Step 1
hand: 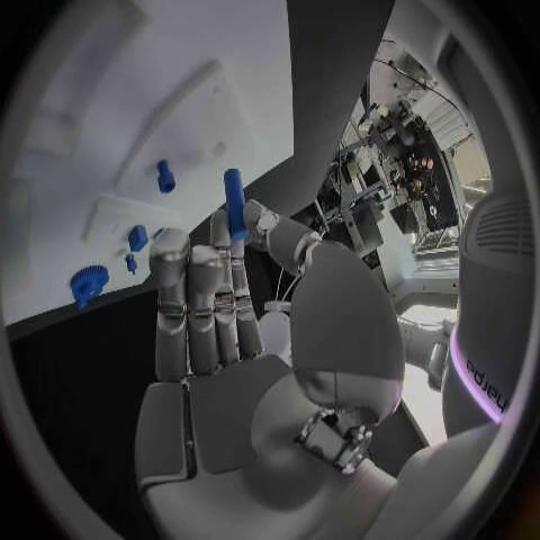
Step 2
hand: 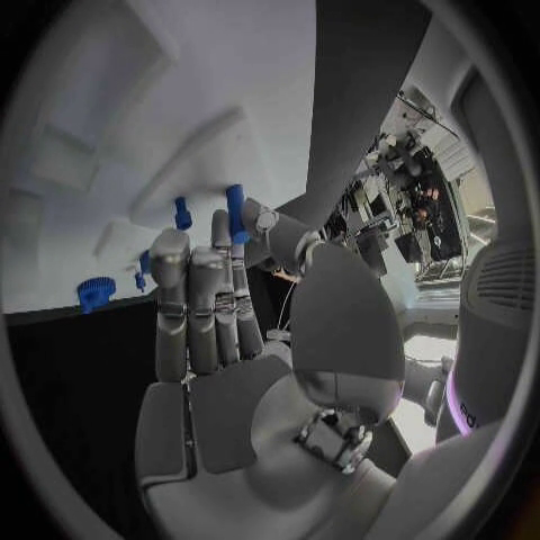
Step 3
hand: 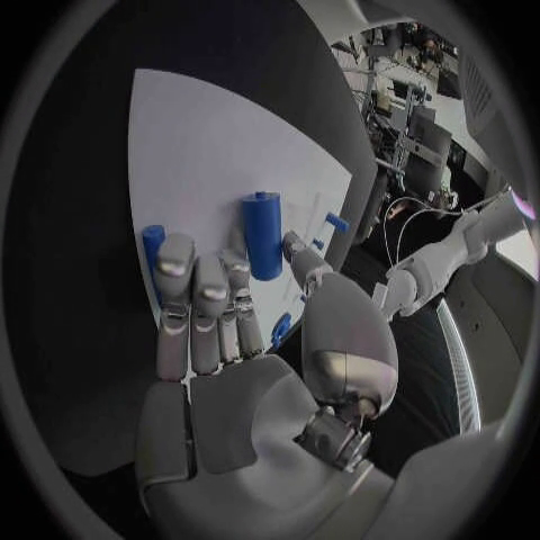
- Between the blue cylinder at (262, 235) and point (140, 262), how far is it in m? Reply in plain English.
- Close to 0.097 m.
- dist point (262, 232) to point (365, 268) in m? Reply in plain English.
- I get 2.414 m.
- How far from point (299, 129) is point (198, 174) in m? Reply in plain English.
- Close to 0.119 m.
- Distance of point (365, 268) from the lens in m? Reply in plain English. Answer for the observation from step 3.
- Somewhere near 2.008 m.
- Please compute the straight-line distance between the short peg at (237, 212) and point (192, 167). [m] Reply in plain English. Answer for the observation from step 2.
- roughly 0.044 m
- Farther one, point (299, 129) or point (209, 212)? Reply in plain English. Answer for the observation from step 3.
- I'd go with point (299, 129).
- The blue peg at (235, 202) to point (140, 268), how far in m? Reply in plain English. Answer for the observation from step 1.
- Roughly 0.247 m.
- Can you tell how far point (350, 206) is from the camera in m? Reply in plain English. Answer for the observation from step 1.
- Roughly 1.086 m from the viewpoint.
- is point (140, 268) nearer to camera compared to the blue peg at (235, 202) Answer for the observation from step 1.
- no
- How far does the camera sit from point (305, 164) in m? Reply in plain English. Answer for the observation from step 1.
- It's roughly 0.256 m from the lens.
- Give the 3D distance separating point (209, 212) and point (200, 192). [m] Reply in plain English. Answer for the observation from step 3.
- Looks like 0.016 m.
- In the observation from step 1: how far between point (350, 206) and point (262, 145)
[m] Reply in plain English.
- My estimate is 1.204 m.
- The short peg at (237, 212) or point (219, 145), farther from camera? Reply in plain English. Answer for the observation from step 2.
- The farther one is the short peg at (237, 212).
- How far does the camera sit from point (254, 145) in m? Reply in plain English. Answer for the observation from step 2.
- 0.099 m, roughly.
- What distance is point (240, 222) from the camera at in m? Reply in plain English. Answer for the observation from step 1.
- Estimated at 0.118 m.
